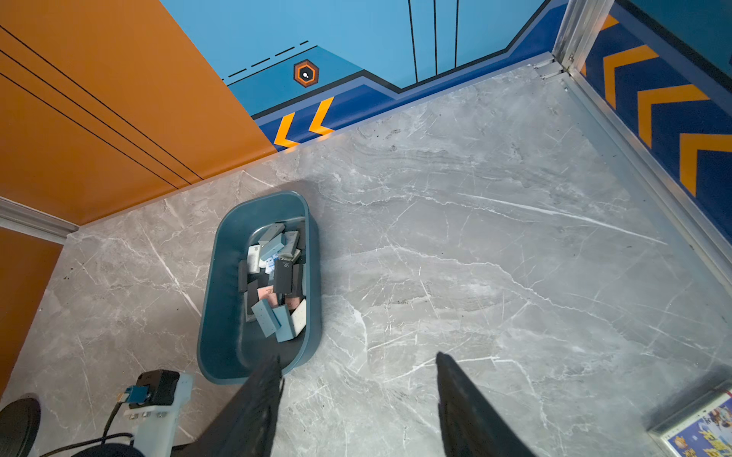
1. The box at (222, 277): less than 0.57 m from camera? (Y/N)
Y
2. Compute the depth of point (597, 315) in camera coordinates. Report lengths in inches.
Depth: 11 in.
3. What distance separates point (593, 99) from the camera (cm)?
That's 43 cm.
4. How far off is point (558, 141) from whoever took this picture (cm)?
I'd say 38 cm.
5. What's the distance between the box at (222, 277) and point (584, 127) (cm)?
About 59 cm.
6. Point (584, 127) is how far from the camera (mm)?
That's 380 mm.
